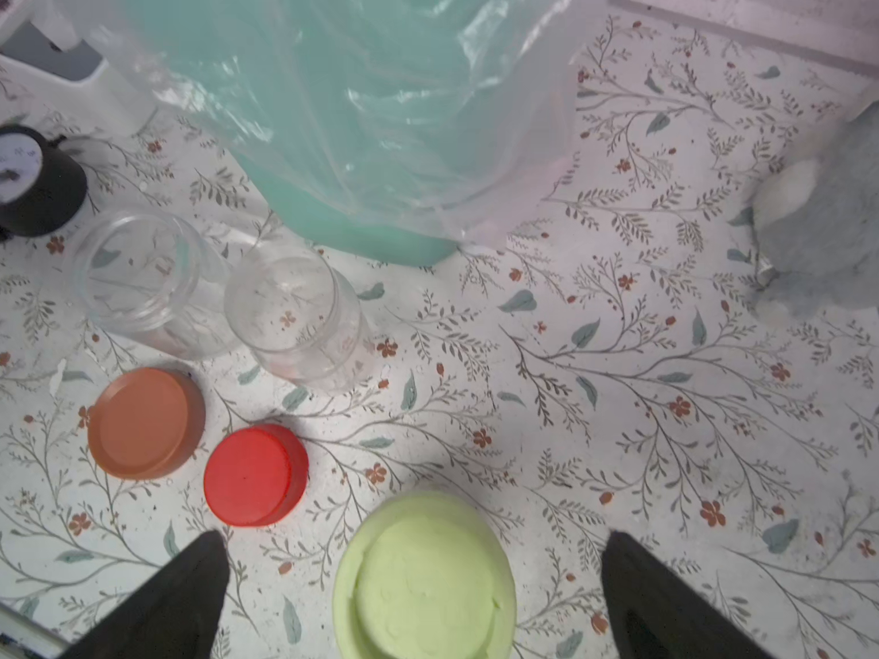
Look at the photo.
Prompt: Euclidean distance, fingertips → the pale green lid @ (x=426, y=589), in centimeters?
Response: 10.1

